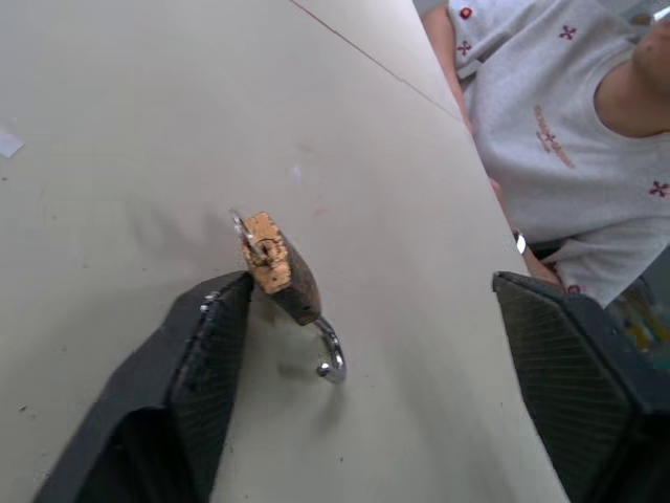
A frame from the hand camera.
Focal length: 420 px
the depth at the surface at [222, 399]?
7.7 cm.

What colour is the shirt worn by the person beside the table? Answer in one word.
White

Is the brass padlock seen at [281, 270] nearer the camera than the surface at [69, 358], or is it the reverse?
The surface at [69, 358].

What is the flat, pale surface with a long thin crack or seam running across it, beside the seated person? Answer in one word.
Table

Compute the norm of the vector from the brass padlock seen at [281, 270] to the surface at [69, 358].
4.3 cm.

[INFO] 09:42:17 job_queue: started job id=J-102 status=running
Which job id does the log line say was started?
J-102

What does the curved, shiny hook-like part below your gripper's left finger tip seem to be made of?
Shiny metal

